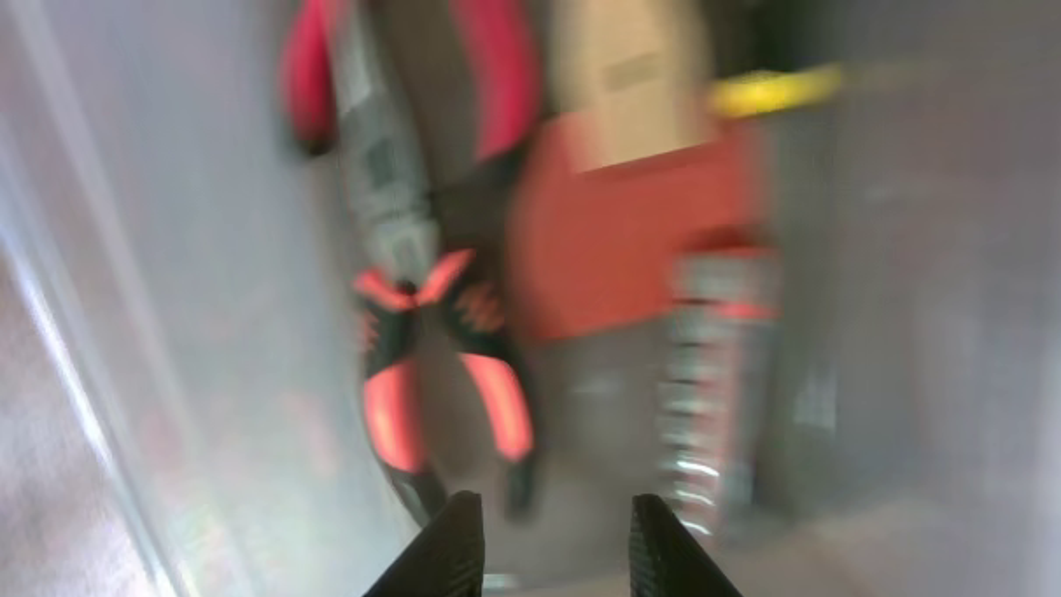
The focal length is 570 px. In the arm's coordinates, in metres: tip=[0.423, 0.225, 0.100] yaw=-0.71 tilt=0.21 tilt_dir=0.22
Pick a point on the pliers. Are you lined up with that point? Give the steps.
Pliers: pixel (344, 97)
Where the gripper would land: (518, 336)
Offset right in the image ≈ -0.053 m
Offset up in the image ≈ 0.078 m
Image right, in the arm's axes = (cos(yaw), sin(yaw)) = (cos(-0.71), sin(-0.71)) = (0.758, -0.652)
Image up, in the arm's axes = (-sin(yaw), cos(yaw)) = (0.652, 0.758)
Move = offset right × image right + offset up × image up = -0.053 × (0.758, -0.652) + 0.078 × (0.652, 0.758) = (0.011, 0.094) m
Goal = tip + move = (0.423, 0.225) + (0.011, 0.094) = (0.434, 0.319) m
Distance to move = √(0.011² + 0.094²) = 0.095 m
Lined up (within 0.02 m)? 0.095 ≥ 0.02, so no
